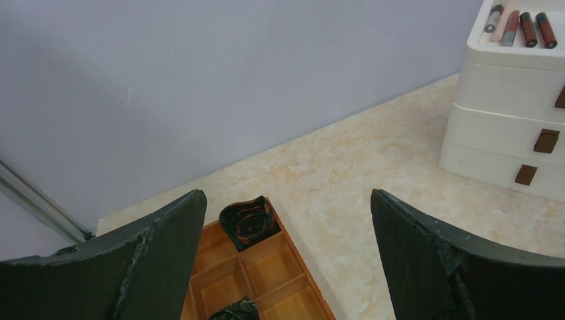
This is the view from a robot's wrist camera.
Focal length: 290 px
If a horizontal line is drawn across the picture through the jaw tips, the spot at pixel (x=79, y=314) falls below it.
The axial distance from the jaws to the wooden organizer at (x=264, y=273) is 85 mm.
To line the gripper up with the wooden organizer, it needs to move 39 mm left.
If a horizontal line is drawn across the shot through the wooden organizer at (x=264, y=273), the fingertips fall above it.
